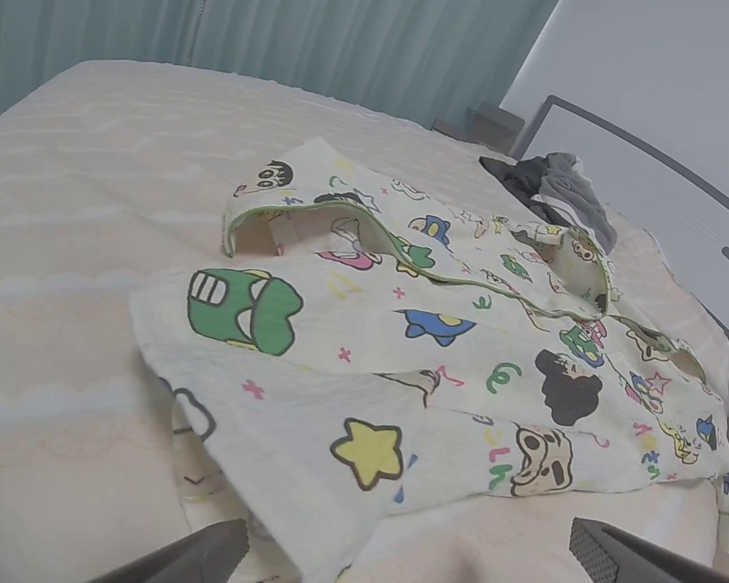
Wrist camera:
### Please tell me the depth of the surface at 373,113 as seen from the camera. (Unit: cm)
117.9 centimeters.

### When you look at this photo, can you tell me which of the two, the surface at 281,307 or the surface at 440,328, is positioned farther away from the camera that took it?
The surface at 440,328.

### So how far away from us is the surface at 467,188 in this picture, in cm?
66.7 centimeters.

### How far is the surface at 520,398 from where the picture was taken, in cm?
17.7 centimeters.

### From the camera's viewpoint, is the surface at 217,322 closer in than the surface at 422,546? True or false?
False.

